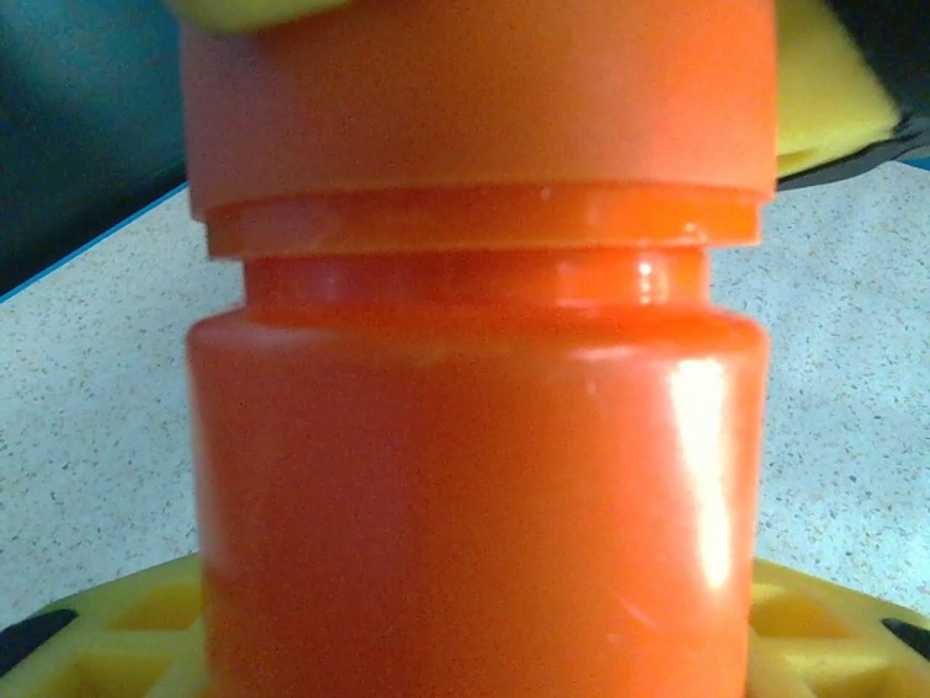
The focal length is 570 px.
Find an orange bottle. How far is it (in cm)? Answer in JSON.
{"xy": [480, 396], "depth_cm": 4.2}
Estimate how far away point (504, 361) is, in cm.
4.2
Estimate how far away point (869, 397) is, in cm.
35.0
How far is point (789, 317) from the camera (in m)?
0.392
